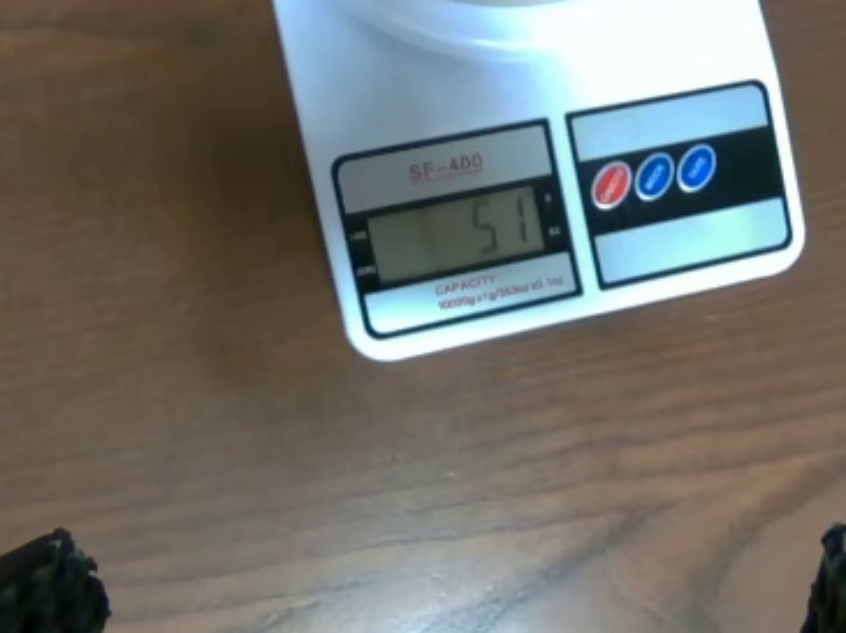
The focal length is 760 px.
[request] Where does the scale seen at column 550, row 154 sit relative to the end effector, in its frame, along all three axes in cm? Format: JSON Count right and down and forward as positive.
[reply] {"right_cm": 3, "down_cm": -2, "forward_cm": 16}
[request] How far does the camera sit from the display seen at column 462, row 233 in cm? Format: JSON
[reply] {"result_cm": 23}
